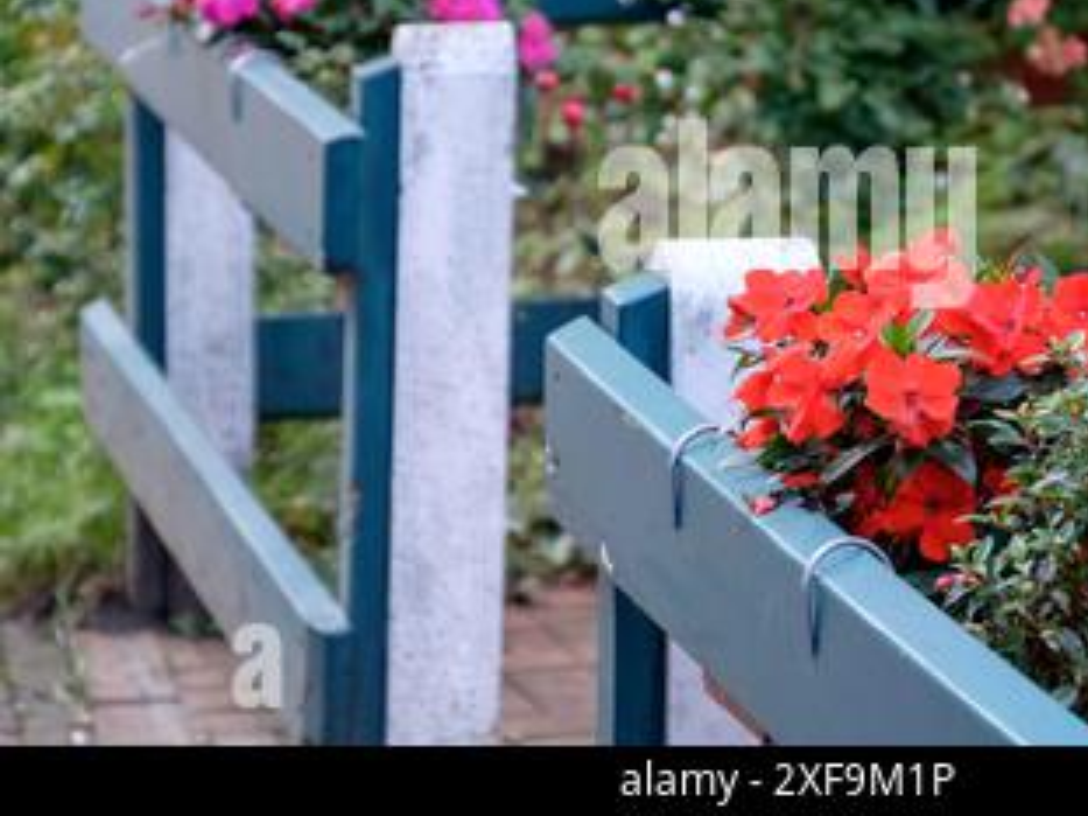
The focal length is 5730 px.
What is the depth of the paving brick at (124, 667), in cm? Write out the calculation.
Opposite edges: (79, 667), (170, 667)
True size ≈ 14.7 cm
Size in pixels = 170 - 79 = 91 px
Distance from the camera = focal length * true size / size in pixels = 5730 * 14.7 / 91 = 925.6 cm
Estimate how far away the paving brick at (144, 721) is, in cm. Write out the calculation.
Opposite edges: (93, 723), (188, 723)
True size ≈ 14.4 cm
Size in pixels = 188 - 93 = 95 px
Distance from the camera = focal length * true size / size in pixels = 5730 * 14.4 / 95 = 868.5 cm
